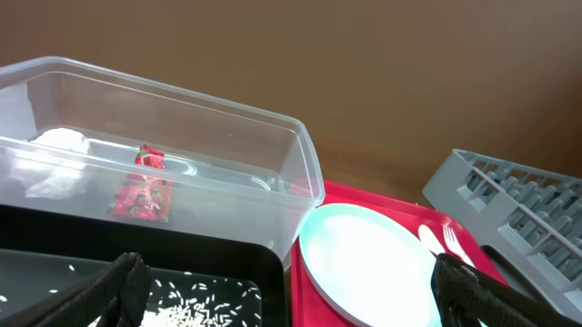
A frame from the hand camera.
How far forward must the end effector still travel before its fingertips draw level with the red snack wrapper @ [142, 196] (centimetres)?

13.3

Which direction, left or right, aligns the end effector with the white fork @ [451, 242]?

right

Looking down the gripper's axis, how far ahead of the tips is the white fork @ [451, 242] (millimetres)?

274

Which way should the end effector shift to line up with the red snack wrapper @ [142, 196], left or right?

left

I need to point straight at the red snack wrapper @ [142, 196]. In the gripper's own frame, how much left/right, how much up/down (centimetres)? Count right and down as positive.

-12.2, 5.7

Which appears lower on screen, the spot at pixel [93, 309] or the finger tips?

the spot at pixel [93, 309]

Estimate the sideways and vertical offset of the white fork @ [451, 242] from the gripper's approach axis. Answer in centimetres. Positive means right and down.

24.0, 22.7

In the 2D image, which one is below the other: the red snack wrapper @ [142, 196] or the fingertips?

the fingertips

